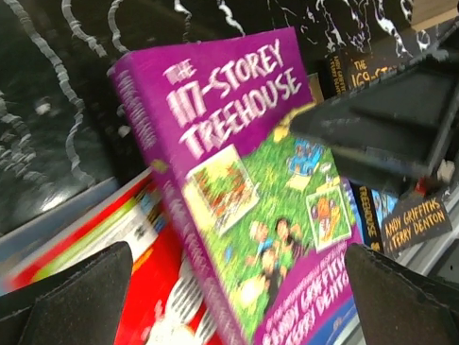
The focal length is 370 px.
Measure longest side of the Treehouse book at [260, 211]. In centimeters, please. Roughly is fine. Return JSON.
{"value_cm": 19}
